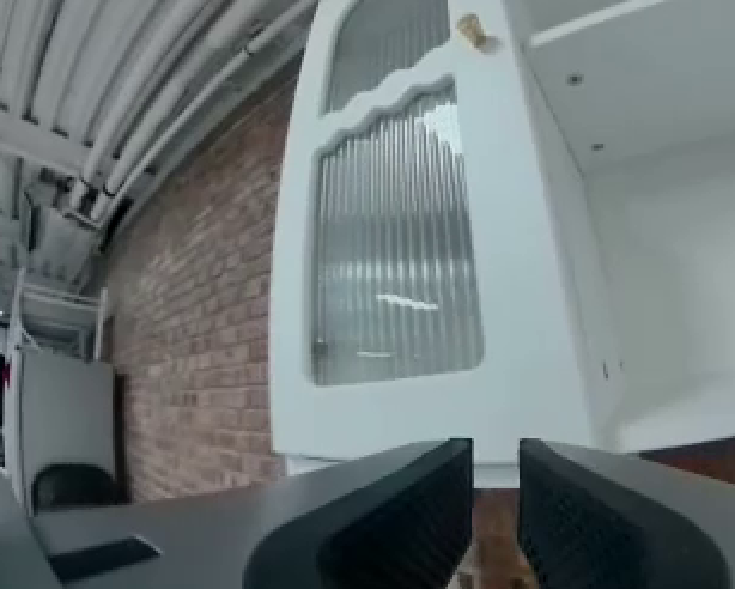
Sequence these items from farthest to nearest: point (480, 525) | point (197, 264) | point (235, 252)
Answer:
point (197, 264) → point (235, 252) → point (480, 525)

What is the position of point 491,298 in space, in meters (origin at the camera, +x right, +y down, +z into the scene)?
(0.077, 0.003, 0.219)

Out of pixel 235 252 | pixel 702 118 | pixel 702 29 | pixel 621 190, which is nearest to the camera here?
pixel 702 29

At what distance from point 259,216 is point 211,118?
938 mm

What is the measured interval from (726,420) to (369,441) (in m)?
0.24

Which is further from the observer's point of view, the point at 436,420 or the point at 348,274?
the point at 348,274

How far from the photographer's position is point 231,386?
1092 mm

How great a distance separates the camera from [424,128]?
292 mm

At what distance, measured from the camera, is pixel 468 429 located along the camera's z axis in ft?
0.72

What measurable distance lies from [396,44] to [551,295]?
324 mm

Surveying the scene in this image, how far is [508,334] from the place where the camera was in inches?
8.19

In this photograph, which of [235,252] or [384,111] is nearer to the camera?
[384,111]

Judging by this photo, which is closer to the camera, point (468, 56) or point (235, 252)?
point (468, 56)

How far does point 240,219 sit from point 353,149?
972mm

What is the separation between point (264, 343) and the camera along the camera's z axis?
99.6 cm

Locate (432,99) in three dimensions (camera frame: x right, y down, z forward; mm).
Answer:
(48, -173, 295)

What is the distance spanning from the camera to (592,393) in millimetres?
177

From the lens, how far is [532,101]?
23.1 cm

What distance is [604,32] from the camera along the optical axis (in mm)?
205

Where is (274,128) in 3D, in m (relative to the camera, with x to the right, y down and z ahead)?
(-0.348, -0.559, 1.239)

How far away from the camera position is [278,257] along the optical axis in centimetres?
39.7

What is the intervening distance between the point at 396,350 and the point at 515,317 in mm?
99

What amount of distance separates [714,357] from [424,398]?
0.33 meters
